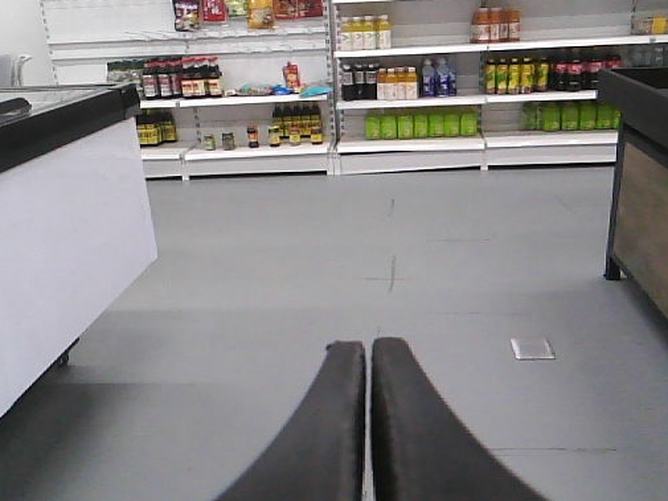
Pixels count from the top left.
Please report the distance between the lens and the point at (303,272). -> 2.621 metres
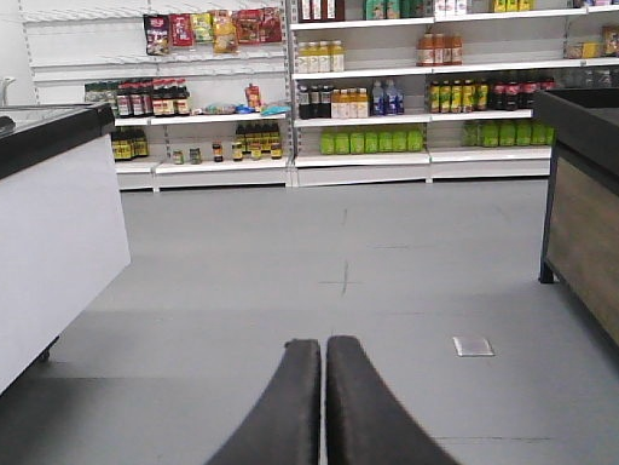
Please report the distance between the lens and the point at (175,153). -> 4.144 metres
